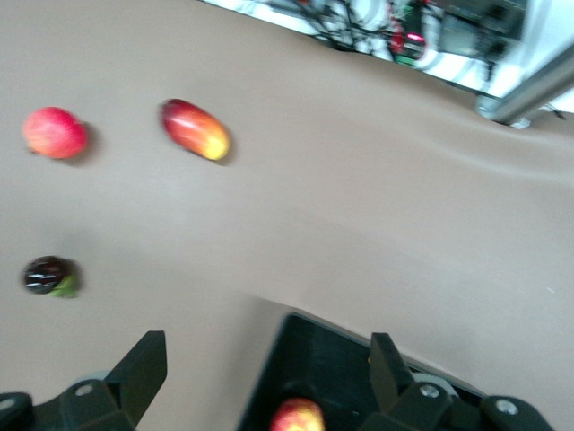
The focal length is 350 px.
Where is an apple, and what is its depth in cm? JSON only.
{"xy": [298, 413], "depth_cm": 46.9}
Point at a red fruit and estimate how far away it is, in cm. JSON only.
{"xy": [55, 134], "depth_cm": 51.7}
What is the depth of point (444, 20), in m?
0.57
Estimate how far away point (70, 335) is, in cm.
55.1
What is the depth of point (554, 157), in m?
0.55
